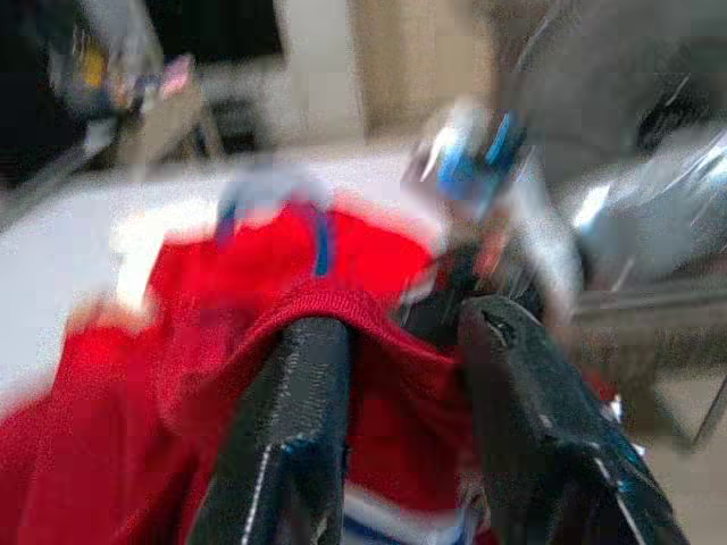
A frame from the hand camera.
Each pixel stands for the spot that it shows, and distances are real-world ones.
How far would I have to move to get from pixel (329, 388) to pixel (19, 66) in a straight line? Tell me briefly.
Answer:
The Euclidean distance from pixel (329, 388) to pixel (19, 66) measures 114cm.
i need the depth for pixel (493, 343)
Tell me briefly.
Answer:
The camera is separated from pixel (493, 343) by 8cm.
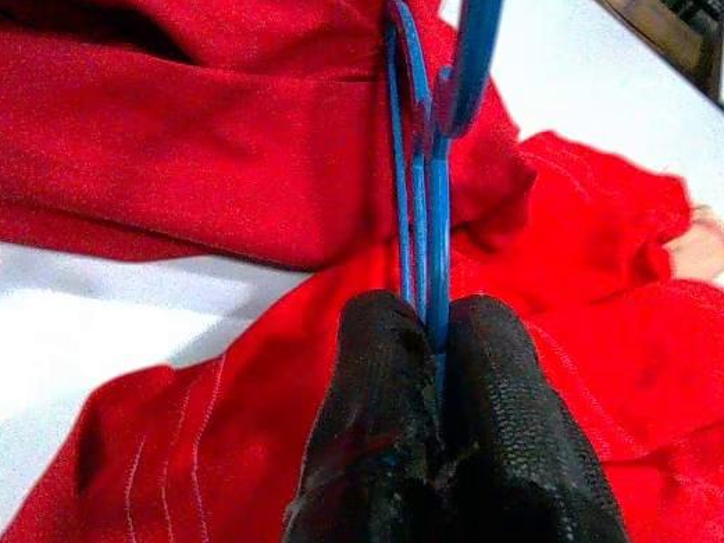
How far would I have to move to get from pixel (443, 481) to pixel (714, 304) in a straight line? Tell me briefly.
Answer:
The Euclidean distance from pixel (443, 481) to pixel (714, 304) measures 22cm.
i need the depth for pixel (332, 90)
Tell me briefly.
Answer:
The camera is separated from pixel (332, 90) by 21cm.
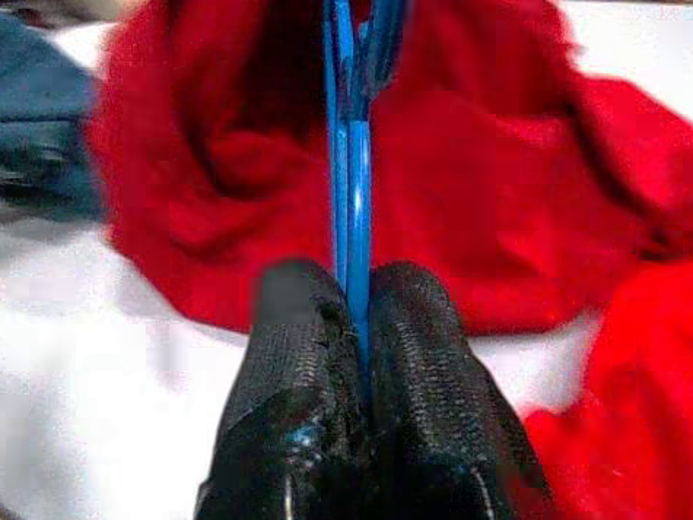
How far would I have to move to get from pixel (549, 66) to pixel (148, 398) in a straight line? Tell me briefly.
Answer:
The Euclidean distance from pixel (549, 66) to pixel (148, 398) measures 20cm.
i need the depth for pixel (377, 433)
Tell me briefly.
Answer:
The camera is separated from pixel (377, 433) by 7cm.
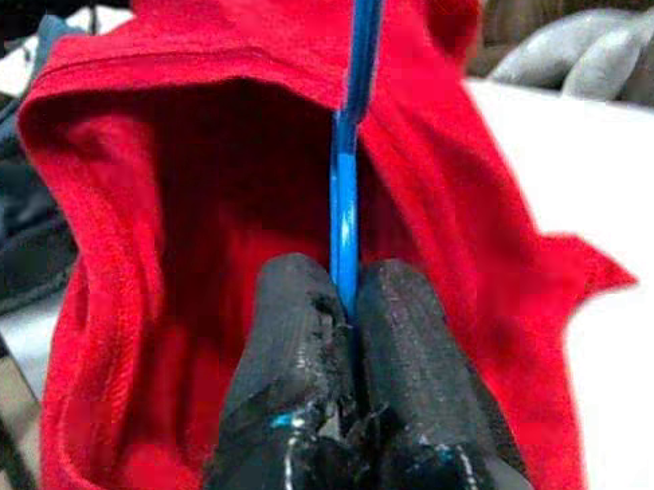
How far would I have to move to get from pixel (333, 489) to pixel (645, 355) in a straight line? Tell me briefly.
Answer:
The Euclidean distance from pixel (333, 489) to pixel (645, 355) measures 33cm.
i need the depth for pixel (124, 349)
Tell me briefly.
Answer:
The camera is separated from pixel (124, 349) by 14cm.
